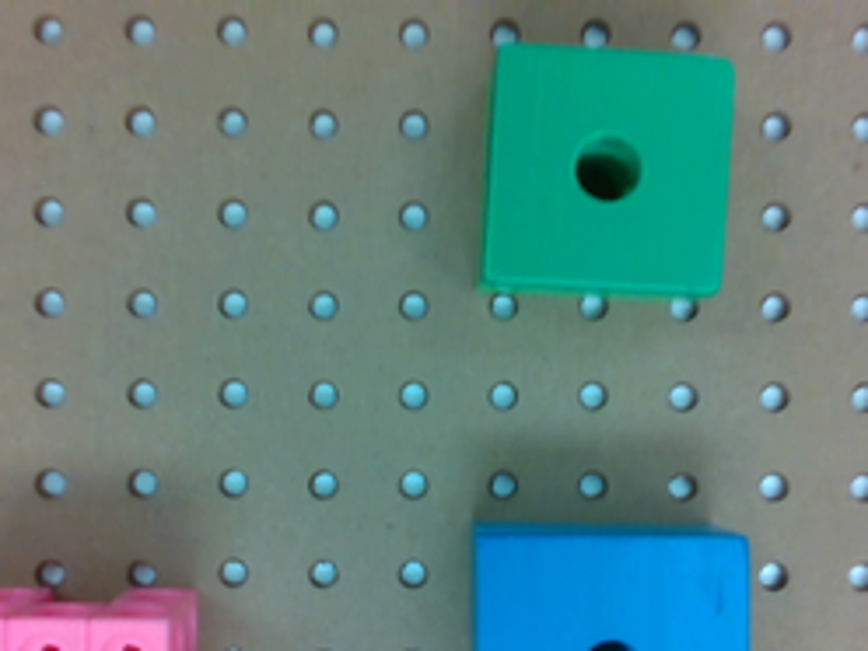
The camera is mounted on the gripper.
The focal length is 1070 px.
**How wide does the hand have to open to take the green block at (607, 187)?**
60 millimetres

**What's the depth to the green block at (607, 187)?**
295 millimetres

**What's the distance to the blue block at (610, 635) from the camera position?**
272 millimetres

